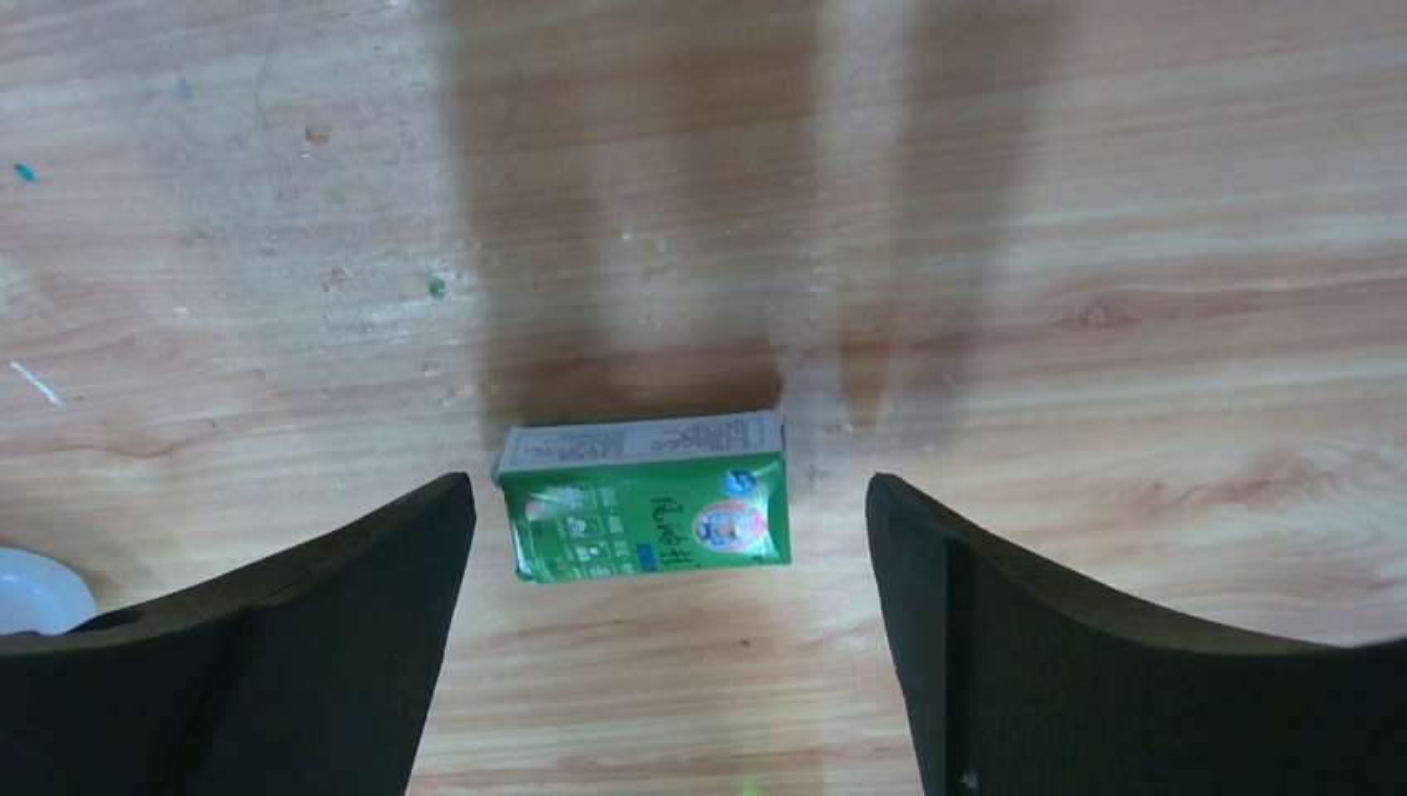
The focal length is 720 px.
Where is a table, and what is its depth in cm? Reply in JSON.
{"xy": [1079, 199], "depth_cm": 11.8}
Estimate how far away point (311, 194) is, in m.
0.12
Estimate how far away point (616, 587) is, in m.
0.19
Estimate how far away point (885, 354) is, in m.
0.14
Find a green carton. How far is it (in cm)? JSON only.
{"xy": [647, 514], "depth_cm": 14.2}
